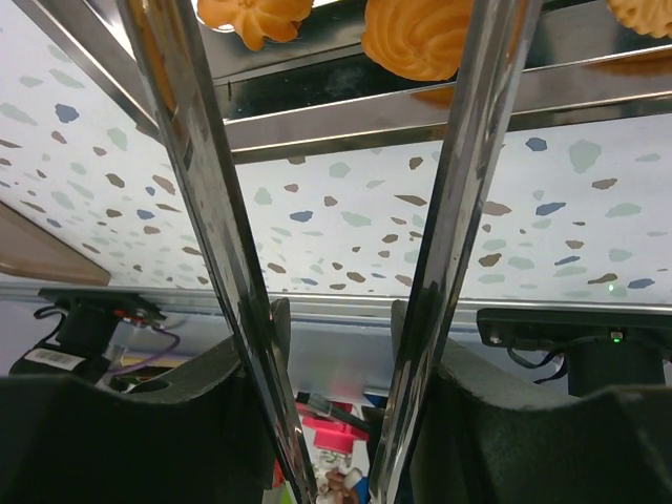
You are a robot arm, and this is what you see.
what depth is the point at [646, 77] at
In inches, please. 5.5 inches
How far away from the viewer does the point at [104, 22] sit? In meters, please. 0.168 meters
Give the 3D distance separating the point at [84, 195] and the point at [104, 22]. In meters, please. 0.183 meters
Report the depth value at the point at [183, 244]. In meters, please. 0.355 meters
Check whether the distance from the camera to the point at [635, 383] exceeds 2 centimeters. Yes
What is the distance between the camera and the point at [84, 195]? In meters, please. 0.313 meters
